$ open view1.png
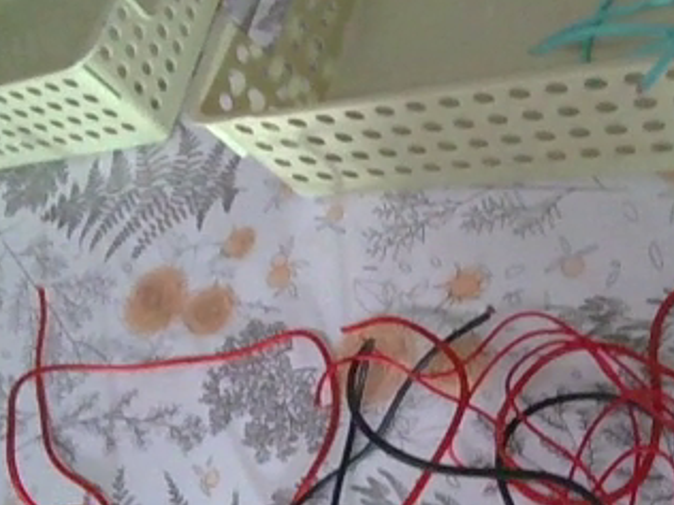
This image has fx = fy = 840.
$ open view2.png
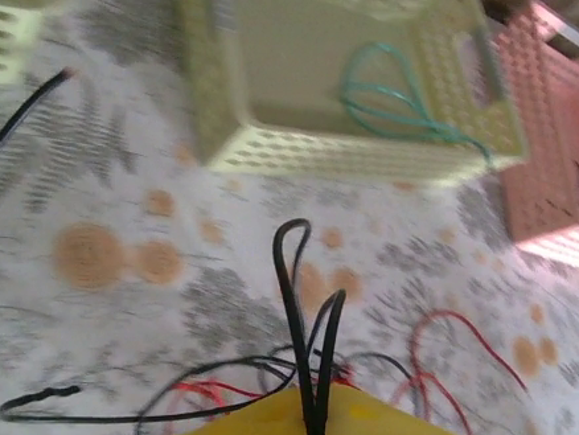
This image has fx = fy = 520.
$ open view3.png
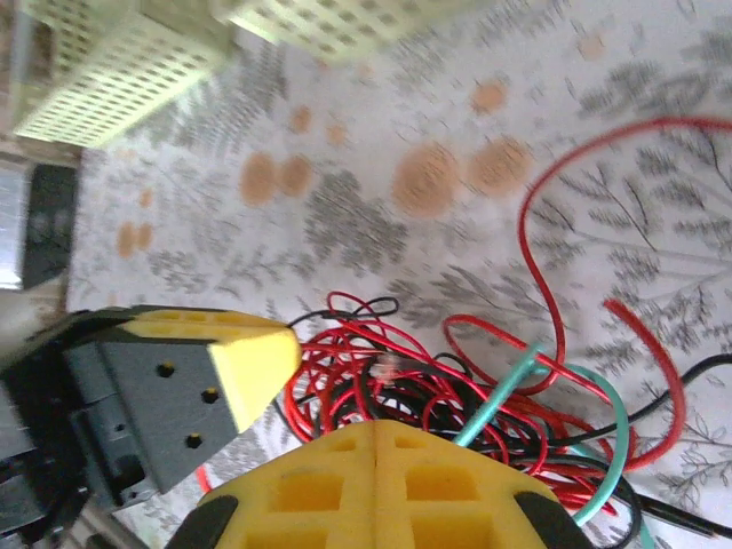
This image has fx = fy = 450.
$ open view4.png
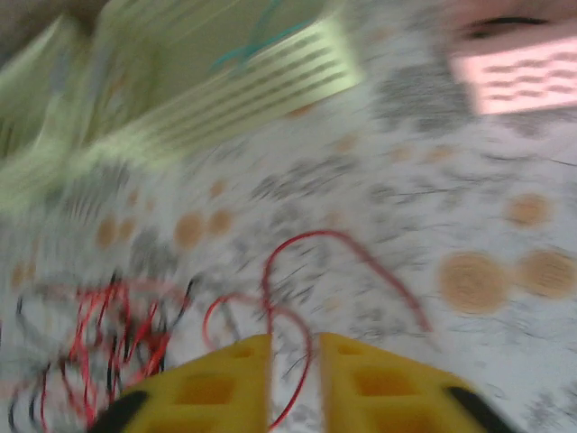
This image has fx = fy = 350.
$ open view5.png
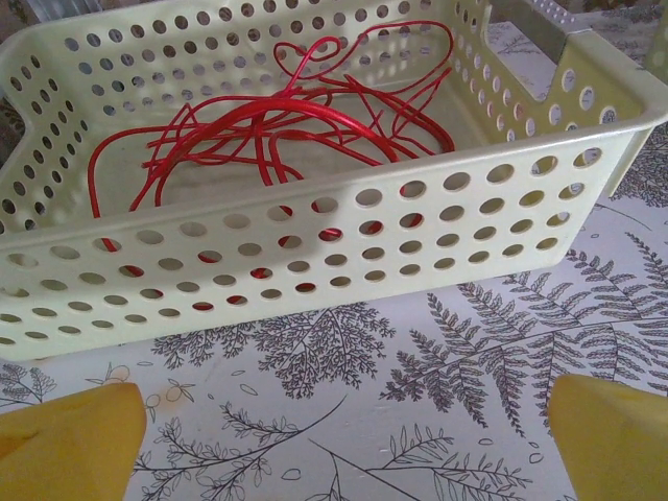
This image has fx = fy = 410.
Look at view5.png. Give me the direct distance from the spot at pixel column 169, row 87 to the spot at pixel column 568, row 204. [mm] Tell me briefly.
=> 271 mm or so.
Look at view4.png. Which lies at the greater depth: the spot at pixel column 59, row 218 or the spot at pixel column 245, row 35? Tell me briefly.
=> That would be the spot at pixel column 59, row 218.
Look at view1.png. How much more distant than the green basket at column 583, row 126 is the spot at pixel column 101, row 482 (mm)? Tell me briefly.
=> Close to 97 mm.
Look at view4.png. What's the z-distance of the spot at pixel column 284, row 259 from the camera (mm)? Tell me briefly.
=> Around 292 mm.
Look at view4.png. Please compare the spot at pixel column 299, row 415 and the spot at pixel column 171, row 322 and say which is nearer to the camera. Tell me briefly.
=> The spot at pixel column 299, row 415, it seems.
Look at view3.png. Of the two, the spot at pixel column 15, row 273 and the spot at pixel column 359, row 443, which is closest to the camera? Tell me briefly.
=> The spot at pixel column 359, row 443 is the nearer one.
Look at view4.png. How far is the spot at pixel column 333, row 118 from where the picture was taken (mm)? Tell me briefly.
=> I'd say 306 mm.
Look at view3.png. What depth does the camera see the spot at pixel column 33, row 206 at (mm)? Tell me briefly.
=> It's 142 mm away.
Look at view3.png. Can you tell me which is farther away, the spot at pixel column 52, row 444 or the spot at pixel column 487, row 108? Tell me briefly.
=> The spot at pixel column 487, row 108, I'd say.
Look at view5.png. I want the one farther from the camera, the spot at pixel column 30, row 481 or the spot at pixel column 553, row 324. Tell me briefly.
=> The spot at pixel column 553, row 324 sits farther back.
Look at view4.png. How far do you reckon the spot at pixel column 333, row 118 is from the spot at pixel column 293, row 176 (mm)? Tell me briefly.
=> Best guess: 61 mm.
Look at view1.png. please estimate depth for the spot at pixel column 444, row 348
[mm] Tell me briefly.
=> 332 mm.
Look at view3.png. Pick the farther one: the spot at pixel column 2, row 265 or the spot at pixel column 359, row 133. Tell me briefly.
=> The spot at pixel column 359, row 133 is the farther one.
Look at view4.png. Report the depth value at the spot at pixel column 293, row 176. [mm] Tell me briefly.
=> It's roughly 310 mm from the lens.
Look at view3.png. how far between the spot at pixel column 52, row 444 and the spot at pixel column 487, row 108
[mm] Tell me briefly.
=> approx 226 mm
